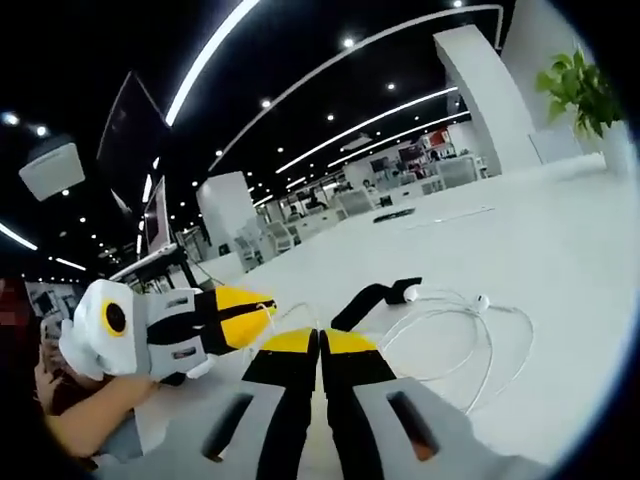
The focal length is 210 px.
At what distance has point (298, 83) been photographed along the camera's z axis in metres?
2.461

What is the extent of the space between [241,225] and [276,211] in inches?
37.85

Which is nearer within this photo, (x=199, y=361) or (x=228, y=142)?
(x=199, y=361)

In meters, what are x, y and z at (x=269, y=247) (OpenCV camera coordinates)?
(-0.890, 0.160, 3.779)

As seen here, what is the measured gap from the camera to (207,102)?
2252 millimetres

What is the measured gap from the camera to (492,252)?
0.639ft

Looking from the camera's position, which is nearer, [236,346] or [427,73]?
[236,346]

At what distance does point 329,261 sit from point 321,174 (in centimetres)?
474.4

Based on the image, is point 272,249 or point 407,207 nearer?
point 407,207

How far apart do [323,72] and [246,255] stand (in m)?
3.836

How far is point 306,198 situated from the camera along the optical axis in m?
5.038

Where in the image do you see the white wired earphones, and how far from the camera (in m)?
[482, 302], 0.122 m

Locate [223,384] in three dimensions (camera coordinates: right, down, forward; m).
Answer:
(-0.091, 0.139, 0.152)

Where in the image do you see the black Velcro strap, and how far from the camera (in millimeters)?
(375, 298), 180 millimeters

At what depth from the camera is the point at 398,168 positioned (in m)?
4.662

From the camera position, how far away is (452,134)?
13.698 ft

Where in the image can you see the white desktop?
(560, 221)

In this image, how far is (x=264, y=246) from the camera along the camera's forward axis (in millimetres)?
3847

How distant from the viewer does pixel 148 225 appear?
2.347 ft

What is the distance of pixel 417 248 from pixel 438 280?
132 mm
